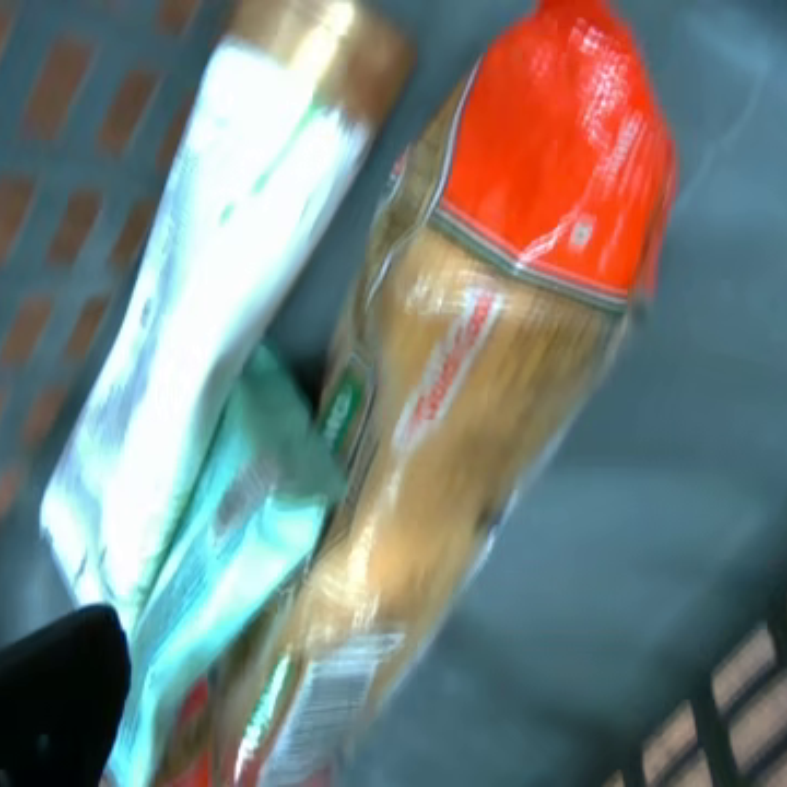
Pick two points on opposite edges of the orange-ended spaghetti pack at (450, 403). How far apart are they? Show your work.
Actual size ≈ 7.1 cm
Endpoints: (333, 363), (556, 440)
Apparent size = sqrt((556 - 333)^2 + (440 - 363)^2) = 236 px
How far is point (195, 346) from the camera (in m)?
0.210
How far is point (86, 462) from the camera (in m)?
0.240
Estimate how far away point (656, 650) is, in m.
0.247
